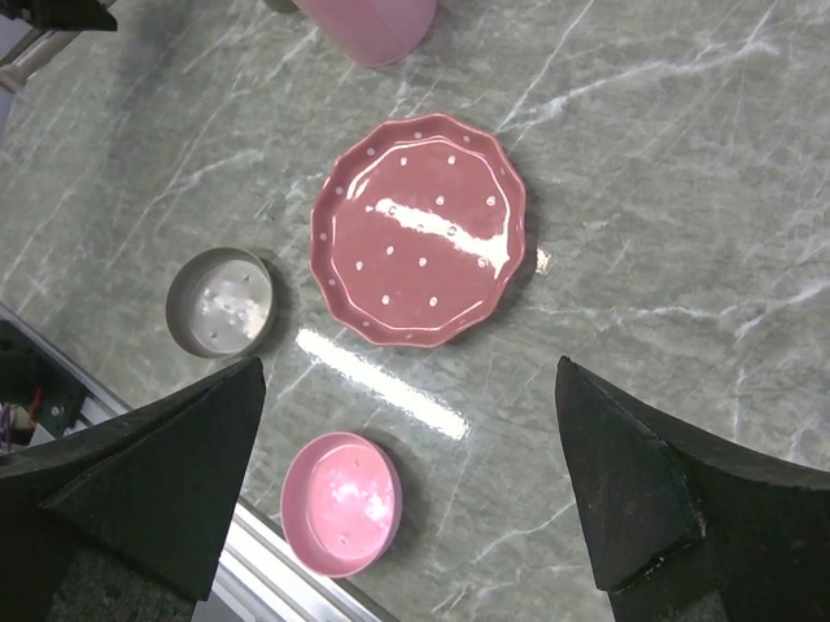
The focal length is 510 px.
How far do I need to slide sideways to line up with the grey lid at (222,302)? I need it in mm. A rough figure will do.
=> 199 millimeters left
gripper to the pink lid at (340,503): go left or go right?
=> Left
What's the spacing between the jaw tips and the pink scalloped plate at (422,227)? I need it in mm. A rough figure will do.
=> 293 millimeters
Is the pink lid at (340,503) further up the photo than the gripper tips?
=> No
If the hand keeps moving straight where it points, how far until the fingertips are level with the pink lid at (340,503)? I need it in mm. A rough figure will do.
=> 69 millimeters
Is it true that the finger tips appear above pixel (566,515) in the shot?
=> Yes
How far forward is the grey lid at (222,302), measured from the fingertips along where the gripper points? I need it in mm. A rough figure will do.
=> 248 millimeters
